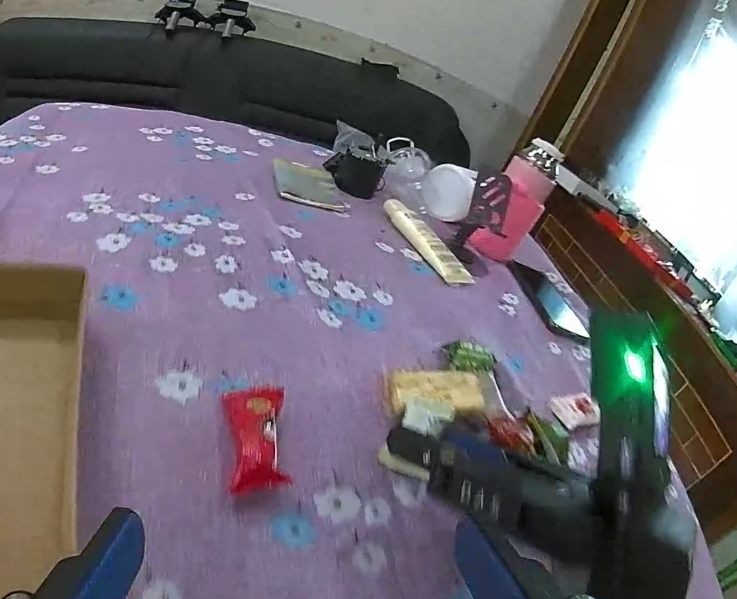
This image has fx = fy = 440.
**Question:** is pixel (210, 253) further away than 10 centimeters from cam
Yes or no?
**Answer:** yes

**Question:** Which has more distance from the camera: pixel (586, 287) or pixel (199, 379)?
**Answer:** pixel (586, 287)

**Question:** Pixel (346, 135) and pixel (545, 243): which is further from the camera?
**Answer:** pixel (545, 243)

**Question:** How far from the camera would you say pixel (378, 41) is?
**Answer:** about 151.6 centimeters

**Question:** How far does the camera sit from pixel (6, 175)?
**Answer:** about 31.5 centimeters

